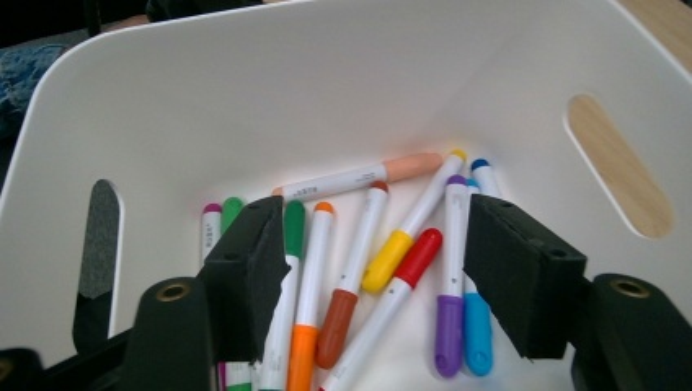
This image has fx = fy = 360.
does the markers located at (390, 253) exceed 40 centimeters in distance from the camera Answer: No.
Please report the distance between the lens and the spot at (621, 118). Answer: 16.9 centimeters.
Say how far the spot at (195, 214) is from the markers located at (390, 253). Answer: Around 14.2 centimeters.
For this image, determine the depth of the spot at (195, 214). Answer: Estimated at 25.5 centimeters.
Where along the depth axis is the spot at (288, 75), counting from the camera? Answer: Depth: 20.4 centimeters.
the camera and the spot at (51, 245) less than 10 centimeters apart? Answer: No.
